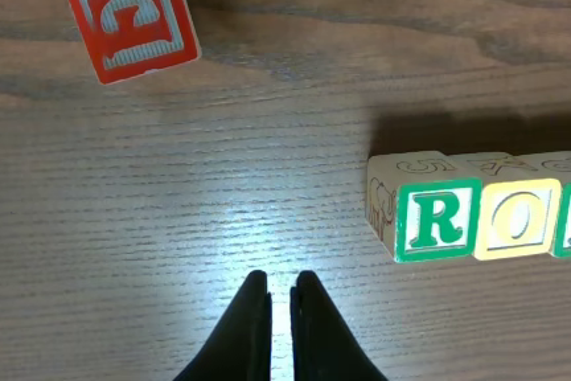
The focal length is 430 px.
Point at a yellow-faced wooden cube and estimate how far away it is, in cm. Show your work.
Pixel: (520, 195)
Endpoints: (504, 154), (515, 255)
Size in the image = √((515 - 504)² + (255 - 154)²) = 102 px
Real size ≈ 3.8 cm
Distance from the camera = focal length × real size / size in the image = 430 × 3.8 / 102 = 16.0 cm
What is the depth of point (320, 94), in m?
0.158
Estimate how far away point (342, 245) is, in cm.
17.7
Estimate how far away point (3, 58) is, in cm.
14.0
